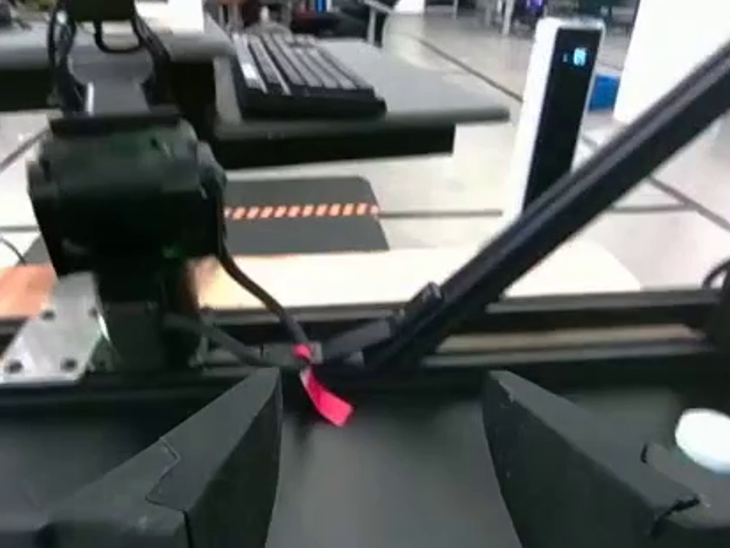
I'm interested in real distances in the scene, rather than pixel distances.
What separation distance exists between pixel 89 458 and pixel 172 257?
110 mm

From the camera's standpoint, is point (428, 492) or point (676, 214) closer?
point (428, 492)

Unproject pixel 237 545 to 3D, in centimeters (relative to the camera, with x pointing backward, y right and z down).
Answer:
(-7.4, -1.7, 3.6)

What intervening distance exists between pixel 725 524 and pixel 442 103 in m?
0.687

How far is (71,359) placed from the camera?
0.314 m

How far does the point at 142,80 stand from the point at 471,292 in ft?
0.699

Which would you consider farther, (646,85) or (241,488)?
(646,85)

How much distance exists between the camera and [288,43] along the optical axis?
903 mm

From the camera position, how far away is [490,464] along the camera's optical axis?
287 mm

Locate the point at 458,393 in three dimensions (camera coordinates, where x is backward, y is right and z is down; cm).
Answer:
(-33.3, 5.4, 6.9)

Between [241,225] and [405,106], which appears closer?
[405,106]

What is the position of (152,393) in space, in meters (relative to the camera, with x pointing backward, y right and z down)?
(-0.309, -0.118, 0.066)

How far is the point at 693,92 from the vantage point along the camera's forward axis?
27.6cm

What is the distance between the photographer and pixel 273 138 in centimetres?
60.8

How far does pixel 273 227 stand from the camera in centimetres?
247.3

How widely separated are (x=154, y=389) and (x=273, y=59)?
57.1 centimetres

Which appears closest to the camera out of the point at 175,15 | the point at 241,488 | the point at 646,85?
the point at 241,488

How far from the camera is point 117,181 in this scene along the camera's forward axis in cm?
24.8

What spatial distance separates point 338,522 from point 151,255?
15.6cm

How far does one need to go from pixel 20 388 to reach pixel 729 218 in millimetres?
3090

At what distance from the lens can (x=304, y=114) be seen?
0.626 metres

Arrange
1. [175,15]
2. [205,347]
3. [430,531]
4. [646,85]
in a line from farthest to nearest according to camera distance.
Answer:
[646,85] > [175,15] > [205,347] > [430,531]

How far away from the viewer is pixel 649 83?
382.0 cm
